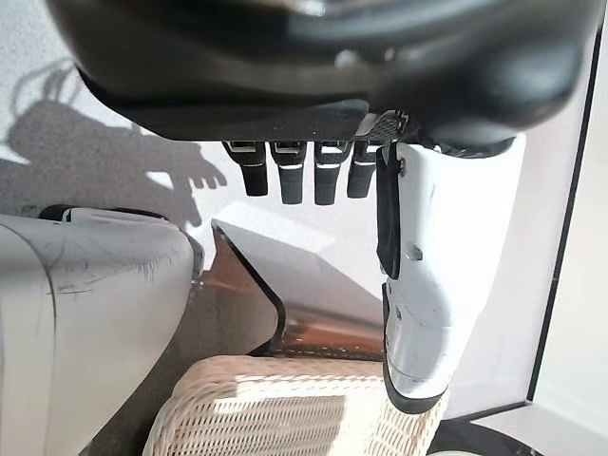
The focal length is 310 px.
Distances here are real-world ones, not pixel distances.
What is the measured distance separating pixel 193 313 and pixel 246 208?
22.2 cm

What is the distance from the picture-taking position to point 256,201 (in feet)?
2.080

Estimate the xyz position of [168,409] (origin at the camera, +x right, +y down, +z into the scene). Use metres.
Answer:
(-0.096, 0.124, 0.204)

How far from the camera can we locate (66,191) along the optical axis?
1.521 feet

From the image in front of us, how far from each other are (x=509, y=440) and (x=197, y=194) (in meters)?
0.710

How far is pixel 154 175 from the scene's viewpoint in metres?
0.526

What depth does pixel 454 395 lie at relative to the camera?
1116 mm

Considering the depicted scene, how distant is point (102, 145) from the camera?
18.92 inches

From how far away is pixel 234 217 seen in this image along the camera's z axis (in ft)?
2.010

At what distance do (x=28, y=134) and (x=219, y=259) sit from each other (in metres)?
0.341

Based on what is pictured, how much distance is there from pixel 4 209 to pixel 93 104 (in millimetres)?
195

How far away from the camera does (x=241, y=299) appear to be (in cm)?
63.0

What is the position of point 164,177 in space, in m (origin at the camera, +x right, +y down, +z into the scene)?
(-0.258, -0.081, 0.535)

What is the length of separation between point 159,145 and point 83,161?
4.39 inches

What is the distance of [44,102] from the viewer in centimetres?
43.7

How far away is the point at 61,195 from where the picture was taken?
18.14 inches

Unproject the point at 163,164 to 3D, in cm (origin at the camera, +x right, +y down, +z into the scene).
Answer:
(-25.8, -10.2, 53.1)

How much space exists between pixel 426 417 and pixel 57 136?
62.5 cm
